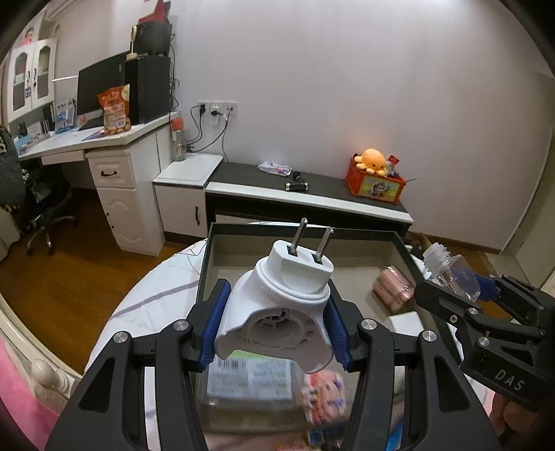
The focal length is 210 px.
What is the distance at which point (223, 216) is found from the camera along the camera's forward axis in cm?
110.2

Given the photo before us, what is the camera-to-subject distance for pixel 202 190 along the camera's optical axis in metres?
1.007

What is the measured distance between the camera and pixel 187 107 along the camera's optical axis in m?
1.077

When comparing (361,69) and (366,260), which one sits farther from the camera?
(361,69)

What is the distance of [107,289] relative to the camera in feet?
2.899

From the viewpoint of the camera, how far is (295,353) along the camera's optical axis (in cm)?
9.4

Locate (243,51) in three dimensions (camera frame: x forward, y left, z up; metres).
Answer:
(0.864, 0.159, 0.968)

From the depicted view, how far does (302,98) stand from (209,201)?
77.6cm

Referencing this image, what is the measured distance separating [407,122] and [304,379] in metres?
1.462

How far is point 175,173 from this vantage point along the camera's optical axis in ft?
3.431

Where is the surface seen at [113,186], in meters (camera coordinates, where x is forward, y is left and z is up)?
(0.819, 0.774, 0.205)

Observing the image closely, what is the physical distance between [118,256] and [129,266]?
13.8cm

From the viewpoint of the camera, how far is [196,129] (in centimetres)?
115.8

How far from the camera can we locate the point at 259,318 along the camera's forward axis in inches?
3.21

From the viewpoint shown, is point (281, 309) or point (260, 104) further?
point (260, 104)

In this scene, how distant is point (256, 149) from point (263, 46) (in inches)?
25.41

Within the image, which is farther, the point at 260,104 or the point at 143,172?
the point at 260,104

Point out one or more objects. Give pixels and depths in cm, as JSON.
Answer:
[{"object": "barcoded packet", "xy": [248, 376], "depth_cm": 14.9}, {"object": "white desk", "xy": [114, 167], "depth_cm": 75.4}, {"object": "low black-topped cabinet", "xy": [312, 198], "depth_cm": 106.1}]
